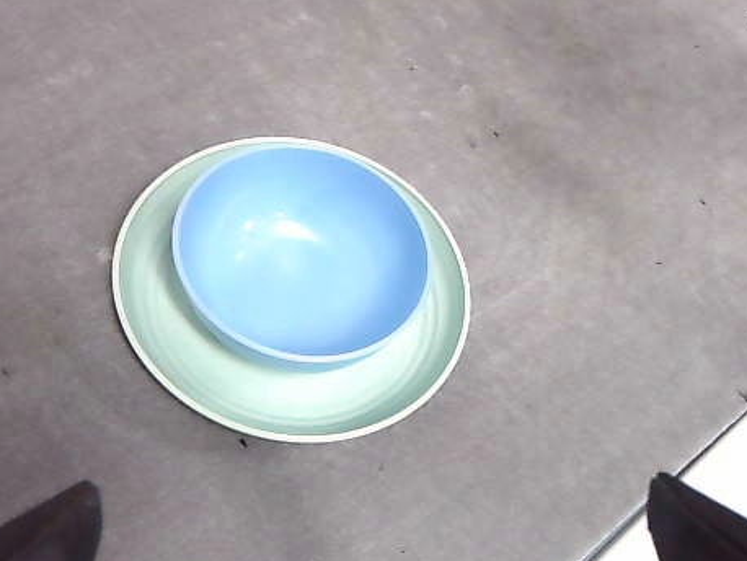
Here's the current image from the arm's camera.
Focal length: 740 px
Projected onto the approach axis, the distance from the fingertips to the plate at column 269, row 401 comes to 0.247 m.
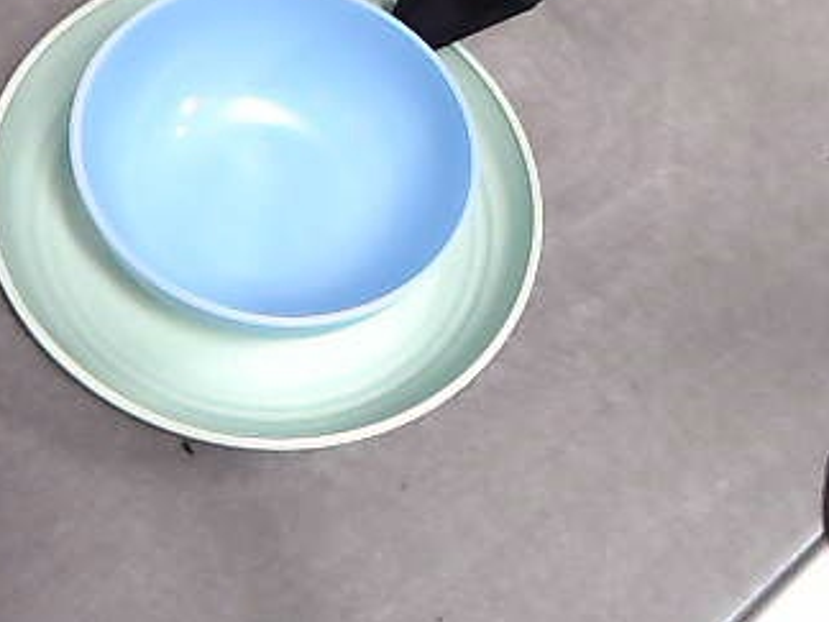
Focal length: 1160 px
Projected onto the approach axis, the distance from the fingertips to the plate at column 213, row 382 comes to 0.243 m.
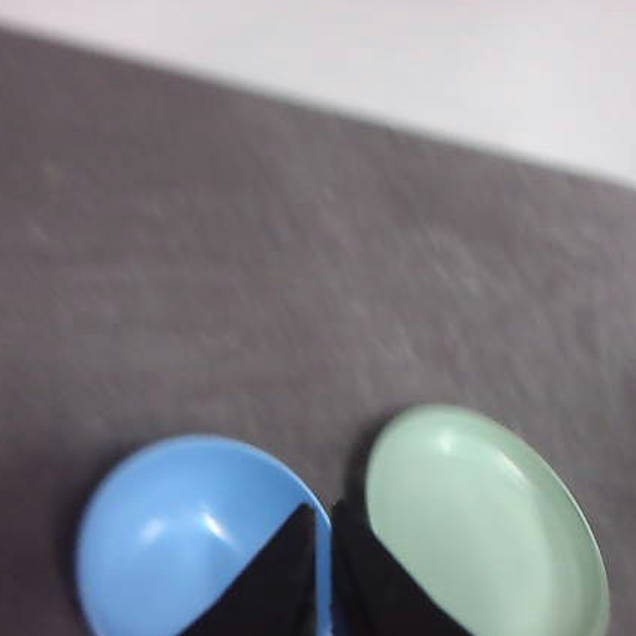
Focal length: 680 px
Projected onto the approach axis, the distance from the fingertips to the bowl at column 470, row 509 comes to 0.327 m.
